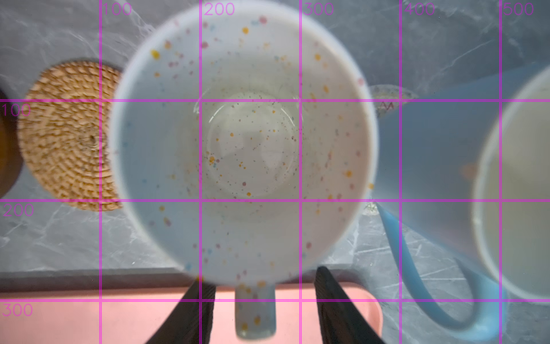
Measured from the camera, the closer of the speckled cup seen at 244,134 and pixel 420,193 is pixel 420,193.
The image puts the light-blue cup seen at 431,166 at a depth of 7.6 centimeters.
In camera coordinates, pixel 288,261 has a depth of 7.5 centimeters.
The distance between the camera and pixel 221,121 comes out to 14.1 centimeters.
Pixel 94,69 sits 14.4 centimeters from the camera.
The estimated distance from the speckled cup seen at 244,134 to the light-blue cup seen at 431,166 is 11.1 centimeters.
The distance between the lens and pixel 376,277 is 18.9 centimeters.
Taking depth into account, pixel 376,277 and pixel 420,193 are 14.6 centimeters apart.
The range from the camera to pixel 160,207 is 7.3 centimeters.
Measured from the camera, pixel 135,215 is 6.5 centimeters away.
